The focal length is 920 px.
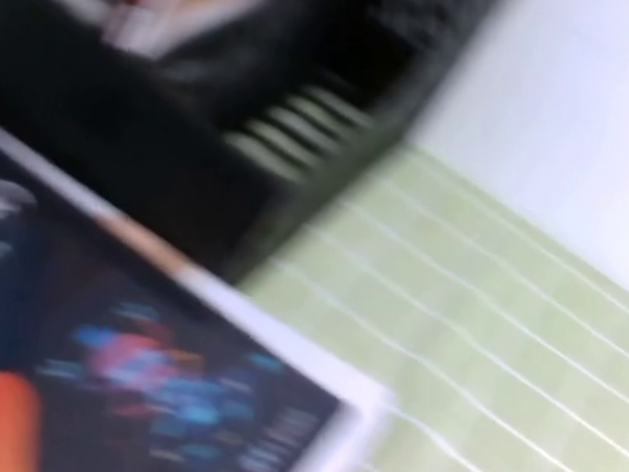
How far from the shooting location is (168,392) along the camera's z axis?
0.32 metres

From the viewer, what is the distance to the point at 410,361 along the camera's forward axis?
0.48 m

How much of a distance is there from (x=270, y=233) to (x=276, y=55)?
16.8cm

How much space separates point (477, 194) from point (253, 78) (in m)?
0.18

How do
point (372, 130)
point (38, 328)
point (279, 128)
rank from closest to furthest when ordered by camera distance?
point (38, 328) → point (372, 130) → point (279, 128)

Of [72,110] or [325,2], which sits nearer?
[72,110]

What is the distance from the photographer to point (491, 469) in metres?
0.45

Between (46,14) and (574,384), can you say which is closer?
(46,14)

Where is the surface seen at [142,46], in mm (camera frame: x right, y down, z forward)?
(-69, -76, 379)

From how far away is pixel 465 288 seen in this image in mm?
542

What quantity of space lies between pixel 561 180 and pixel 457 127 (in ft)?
0.25

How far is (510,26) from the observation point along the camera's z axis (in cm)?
57.3

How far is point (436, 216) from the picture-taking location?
22.81 inches

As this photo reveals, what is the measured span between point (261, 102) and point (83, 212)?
8.12 inches

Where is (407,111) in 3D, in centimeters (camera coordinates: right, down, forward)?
(5.1, -6.9, 51.0)

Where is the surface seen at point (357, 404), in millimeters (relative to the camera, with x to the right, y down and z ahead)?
(17, 67, 362)

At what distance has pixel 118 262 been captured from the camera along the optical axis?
36.1cm

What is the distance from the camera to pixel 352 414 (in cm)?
35.7

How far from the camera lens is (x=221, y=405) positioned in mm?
330

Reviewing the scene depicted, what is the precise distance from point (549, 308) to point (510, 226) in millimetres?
70

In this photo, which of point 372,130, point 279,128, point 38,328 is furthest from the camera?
point 279,128

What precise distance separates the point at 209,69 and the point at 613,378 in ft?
0.97

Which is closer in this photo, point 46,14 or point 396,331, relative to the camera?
point 46,14
